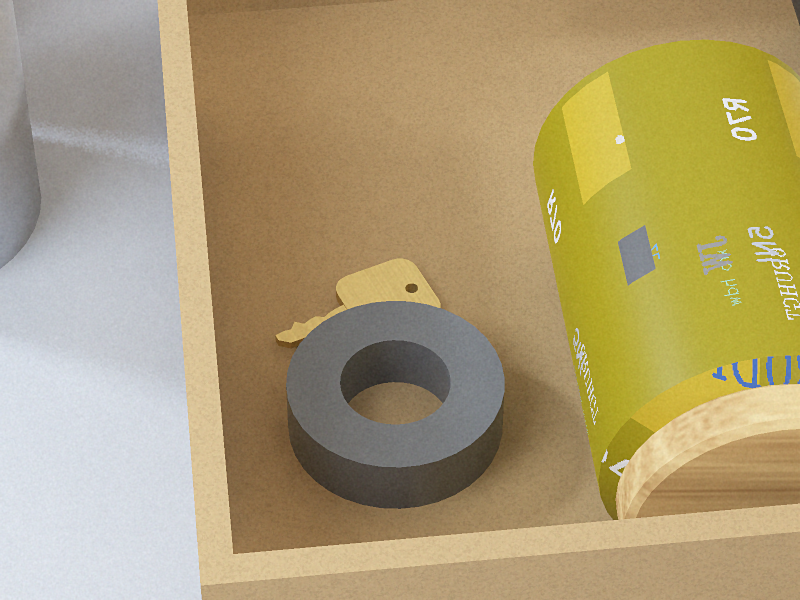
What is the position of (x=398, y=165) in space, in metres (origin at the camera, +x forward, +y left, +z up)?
(0.835, 0.000, 0.043)

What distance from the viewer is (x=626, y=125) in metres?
0.73

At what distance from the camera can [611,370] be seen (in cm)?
69.3

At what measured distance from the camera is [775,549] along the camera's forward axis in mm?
651

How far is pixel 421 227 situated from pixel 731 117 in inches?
5.04

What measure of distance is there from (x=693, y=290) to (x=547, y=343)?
10.5 cm

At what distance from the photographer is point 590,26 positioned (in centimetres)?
88.0

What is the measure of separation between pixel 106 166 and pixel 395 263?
0.348ft

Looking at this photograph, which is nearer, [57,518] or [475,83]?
[57,518]

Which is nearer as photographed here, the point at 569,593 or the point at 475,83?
the point at 569,593

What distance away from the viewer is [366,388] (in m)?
0.77

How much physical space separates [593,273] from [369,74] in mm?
176

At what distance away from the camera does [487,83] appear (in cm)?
86.1

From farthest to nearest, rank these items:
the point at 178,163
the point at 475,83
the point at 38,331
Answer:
1. the point at 475,83
2. the point at 38,331
3. the point at 178,163

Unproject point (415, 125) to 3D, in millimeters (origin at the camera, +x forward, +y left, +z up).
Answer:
(848, -5, 57)

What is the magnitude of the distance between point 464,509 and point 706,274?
10.6 cm

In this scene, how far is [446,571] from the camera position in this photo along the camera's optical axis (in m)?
0.64

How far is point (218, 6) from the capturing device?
0.88m

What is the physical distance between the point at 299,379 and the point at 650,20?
211 millimetres

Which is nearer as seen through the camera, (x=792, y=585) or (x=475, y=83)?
(x=792, y=585)

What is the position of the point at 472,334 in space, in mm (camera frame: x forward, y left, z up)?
(761, -21, -10)

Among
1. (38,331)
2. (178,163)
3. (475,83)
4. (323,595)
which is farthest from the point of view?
(475,83)

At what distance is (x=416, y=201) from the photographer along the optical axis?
2.705 ft
